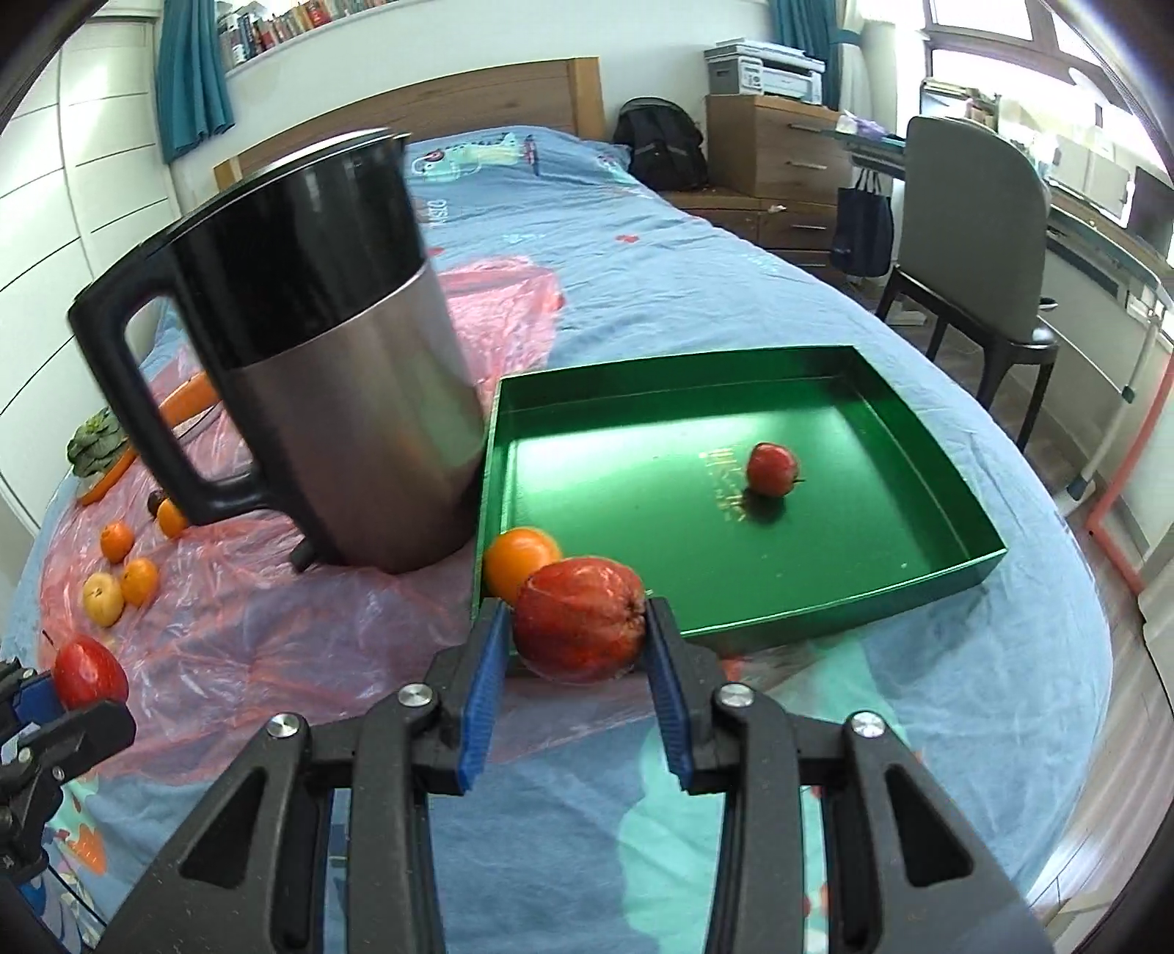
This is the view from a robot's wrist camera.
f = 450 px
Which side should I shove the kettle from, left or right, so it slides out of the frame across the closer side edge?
right
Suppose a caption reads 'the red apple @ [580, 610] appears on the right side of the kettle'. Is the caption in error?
no
